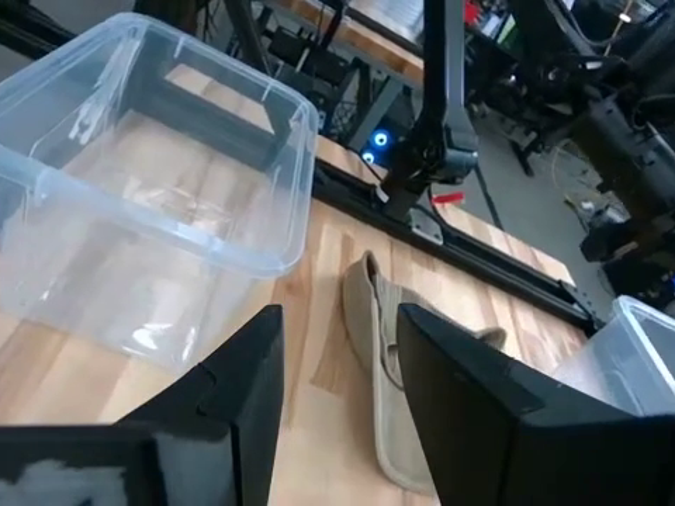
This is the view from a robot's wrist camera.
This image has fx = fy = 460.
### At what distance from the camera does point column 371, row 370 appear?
About 42.3 cm.

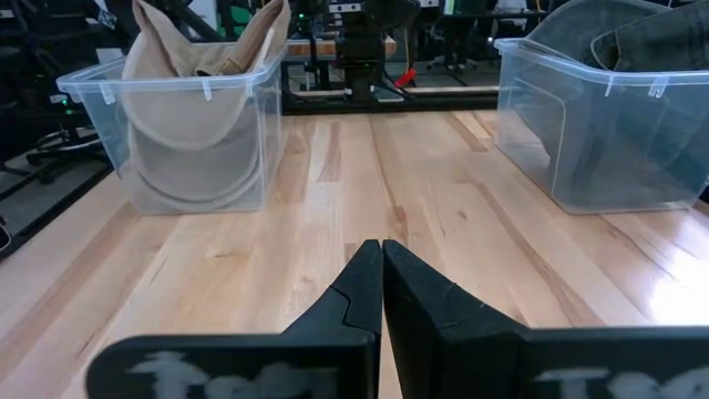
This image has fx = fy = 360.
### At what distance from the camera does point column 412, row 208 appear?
About 40.0 cm.

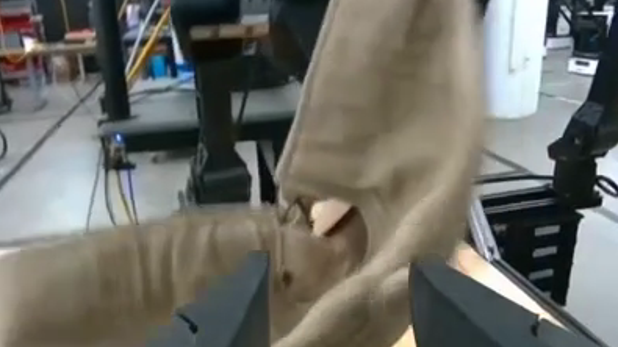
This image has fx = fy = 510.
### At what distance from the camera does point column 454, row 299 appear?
About 8.2 cm.

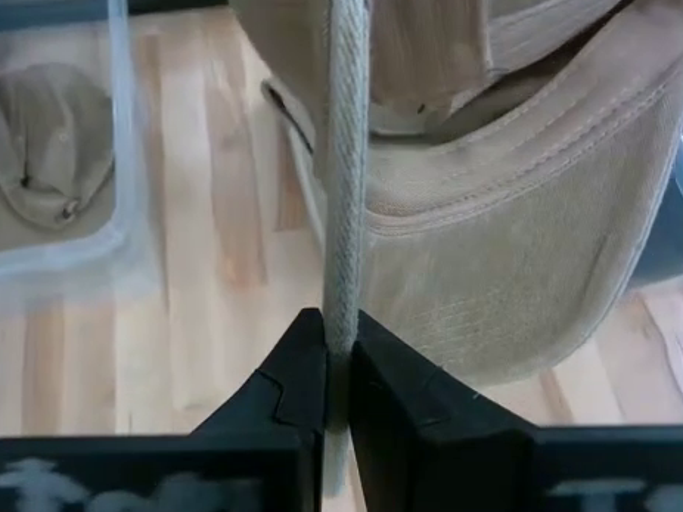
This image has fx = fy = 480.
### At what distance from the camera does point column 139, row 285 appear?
About 40.3 cm.

